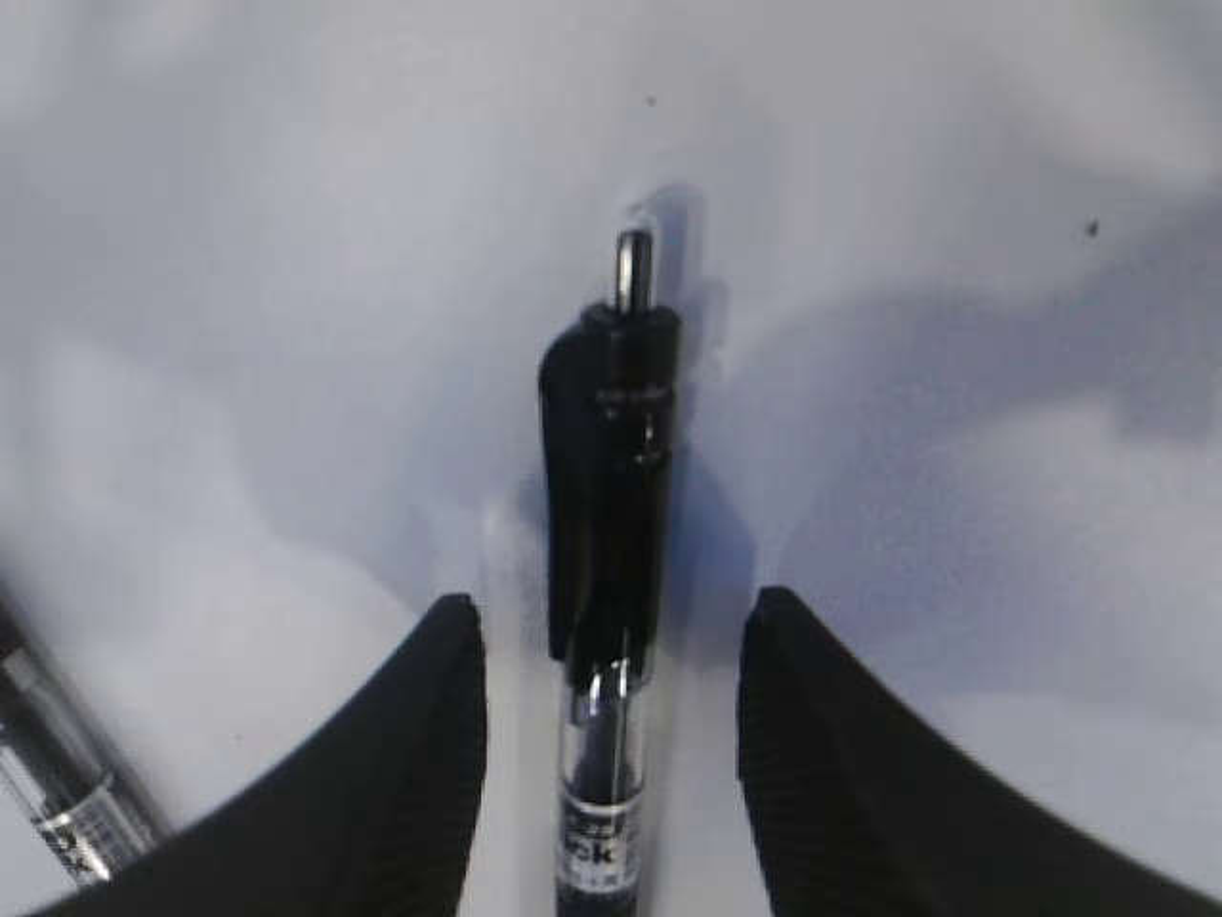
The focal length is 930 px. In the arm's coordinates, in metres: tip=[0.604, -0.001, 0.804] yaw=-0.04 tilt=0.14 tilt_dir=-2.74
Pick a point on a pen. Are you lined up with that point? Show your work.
Pen: at (608, 371)
Going straight down, the gripper lands at: (605, 618)
Offset right in the picture ≈ 0.001 m
Offset up in the picture ≈ 0.036 m
Picture right, in the arm's axes = (cos(yaw), sin(yaw)) = (cos(-0.04), sin(-0.04)) = (0.999, -0.040)
Picture up, in the arm's axes = (-sin(yaw), cos(yaw)) = (0.040, 0.999)
Move = offset right * picture right + offset up * picture up = 0.001 * (0.999, -0.040) + 0.036 * (0.040, 0.999) = (0.002, 0.036) m
Goal = tip + move = (0.604, -0.001) + (0.002, 0.036) = (0.606, 0.035) m
Distance to move = sqrt(0.002^2 + 0.036^2) = 0.036 m
Lined up (within 0.02 m)? 0.036 >= 0.02, so no
